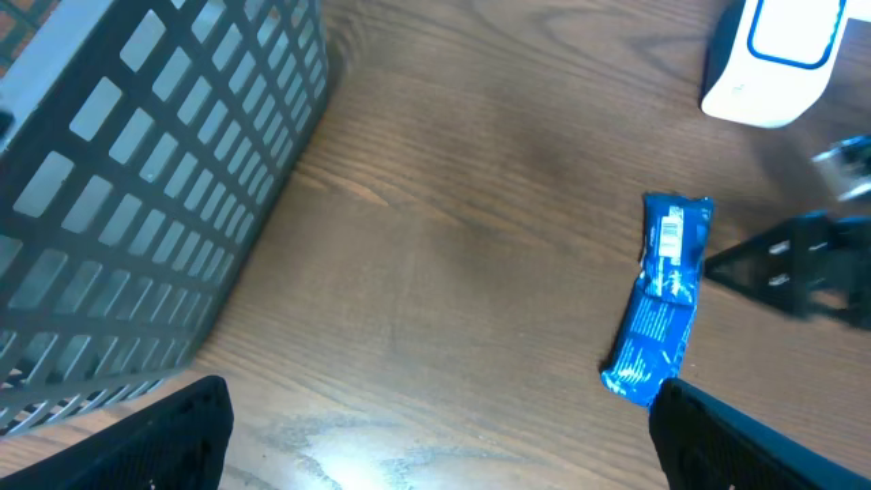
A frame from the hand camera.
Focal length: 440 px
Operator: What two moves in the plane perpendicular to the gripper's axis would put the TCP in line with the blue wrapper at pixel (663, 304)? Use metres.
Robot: The alignment correction needed for the blue wrapper at pixel (663, 304) in the tool frame is 0.192 metres to the right and 0.138 metres down.
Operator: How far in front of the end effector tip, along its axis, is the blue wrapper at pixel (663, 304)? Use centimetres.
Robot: Approx. 24.5 centimetres.
